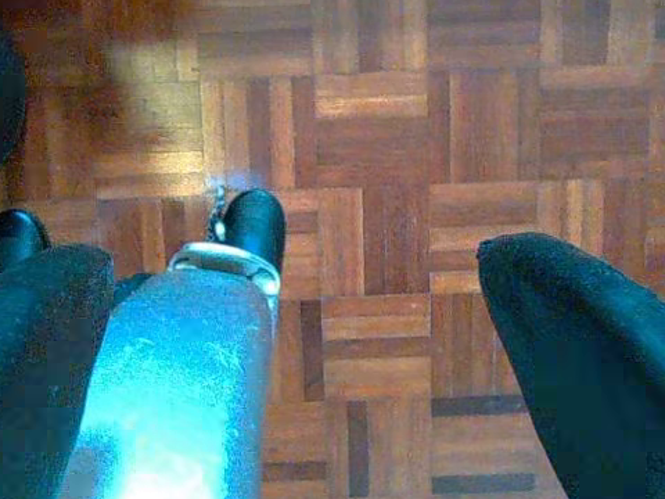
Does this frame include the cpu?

No

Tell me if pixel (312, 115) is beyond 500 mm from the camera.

Yes

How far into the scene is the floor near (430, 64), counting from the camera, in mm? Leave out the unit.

630

